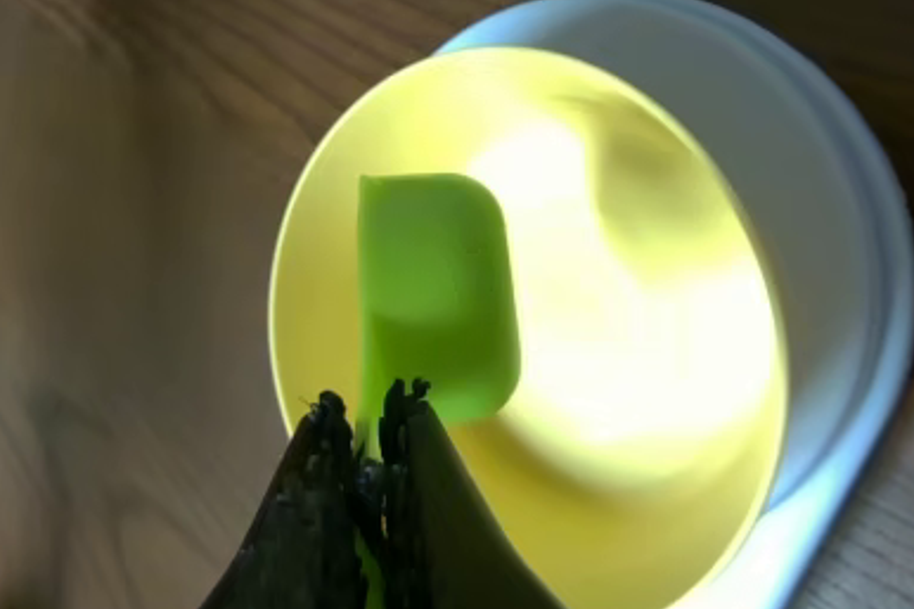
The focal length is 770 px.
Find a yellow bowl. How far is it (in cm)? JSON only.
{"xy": [623, 458], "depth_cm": 17.6}
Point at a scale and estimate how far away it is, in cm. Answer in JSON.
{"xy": [749, 95], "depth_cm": 16.7}
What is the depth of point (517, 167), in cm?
19.3
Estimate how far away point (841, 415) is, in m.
0.157
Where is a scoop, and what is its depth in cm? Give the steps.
Location: (434, 257)
Edge pixels: (361, 303), (515, 303)
Size in the image = 515 - 361 = 154 px
Real size ≈ 2.3 cm
Distance = focal length × real size / size in the image = 770 × 2.3 / 154 = 11.5 cm
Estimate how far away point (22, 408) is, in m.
0.479
